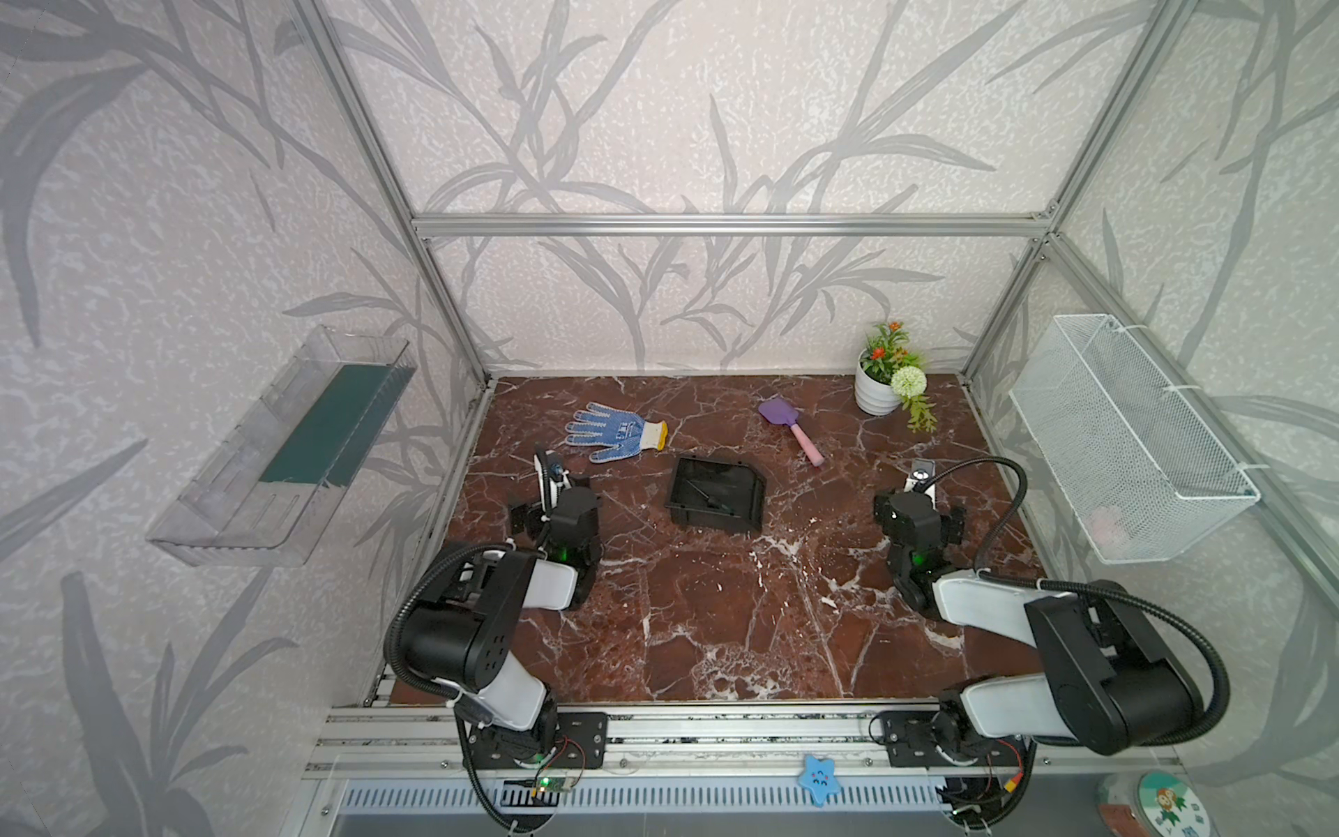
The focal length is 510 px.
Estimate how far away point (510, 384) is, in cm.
121.9
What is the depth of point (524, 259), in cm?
104.0
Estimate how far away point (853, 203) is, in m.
0.962
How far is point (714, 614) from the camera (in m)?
0.875
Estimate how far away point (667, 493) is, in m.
0.942
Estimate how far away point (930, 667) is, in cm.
82.1
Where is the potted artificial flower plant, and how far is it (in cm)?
(893, 376), 103.6 cm
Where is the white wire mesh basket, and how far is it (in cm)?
(1145, 478), 64.3 cm
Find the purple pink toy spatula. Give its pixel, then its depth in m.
(775, 409), 1.169 m
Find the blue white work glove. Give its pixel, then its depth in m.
(619, 434), 1.117 m
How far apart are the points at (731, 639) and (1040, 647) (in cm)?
48.5
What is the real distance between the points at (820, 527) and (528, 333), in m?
0.776
